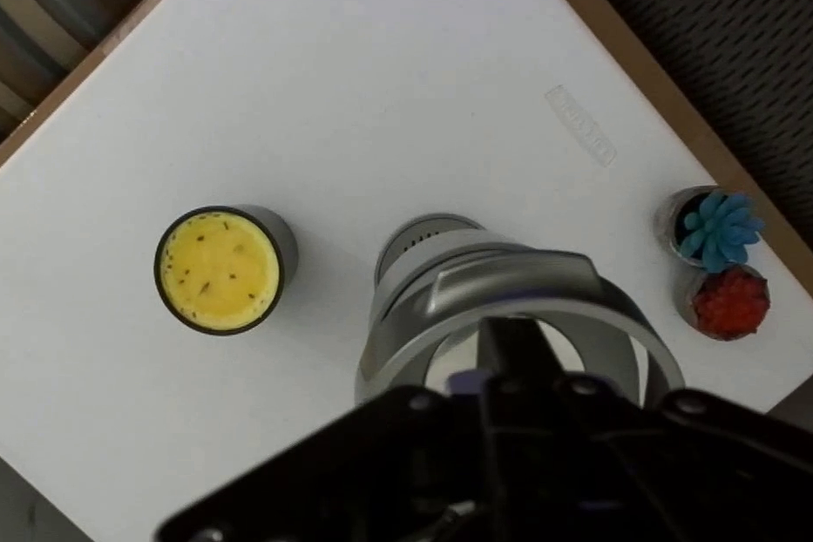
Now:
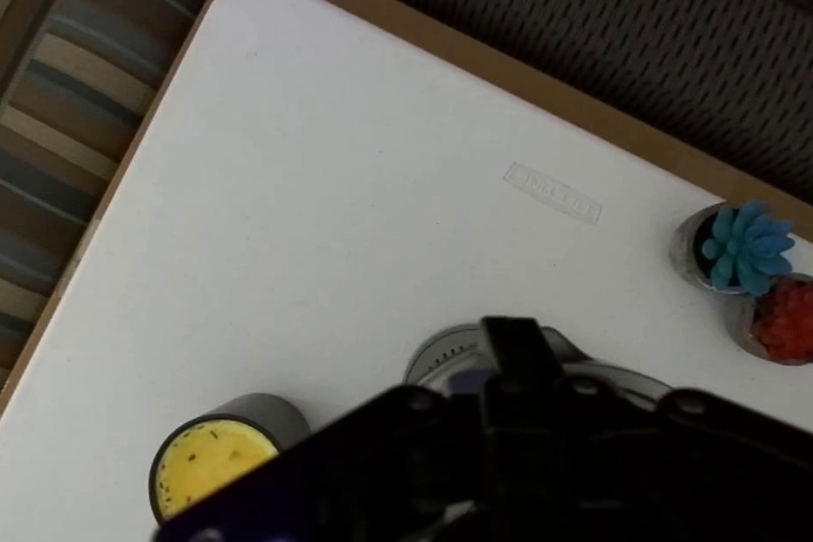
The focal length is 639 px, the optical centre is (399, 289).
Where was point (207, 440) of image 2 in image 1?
[219, 228]
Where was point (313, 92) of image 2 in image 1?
out of view
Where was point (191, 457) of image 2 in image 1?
[200, 238]
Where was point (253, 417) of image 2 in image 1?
[262, 222]
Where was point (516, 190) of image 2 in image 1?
[551, 111]
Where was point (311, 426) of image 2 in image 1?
[300, 254]
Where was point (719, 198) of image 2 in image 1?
[715, 181]
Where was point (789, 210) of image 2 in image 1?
[765, 212]
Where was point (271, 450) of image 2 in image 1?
[272, 257]
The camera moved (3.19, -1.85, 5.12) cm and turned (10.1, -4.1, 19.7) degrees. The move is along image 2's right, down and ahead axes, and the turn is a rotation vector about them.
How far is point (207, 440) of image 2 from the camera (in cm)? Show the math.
Same point in image 1: (219, 228)
Lens distortion: small
Corrected for the turn = (219, 228) rotated by (-10.1, 4.1, -19.7) degrees = (275, 395)
Disparity in x = 275 − 207 = 68 px
Pixels from centre = 275 − 399 = -124 px
Depth = (focal length × move right − pixels from centre × move ahead) ÷ disparity = (639 × 3.19 − (-124) × 5.12) ÷ 68 = (2038.41 − (-634.88)) ÷ 68 = 2673.29 ÷ 68 = 39.3 cm
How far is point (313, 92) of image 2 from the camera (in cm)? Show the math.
Same point in image 1: out of view, so can't triangulate
Estimated depth ≈ 48.8 cm
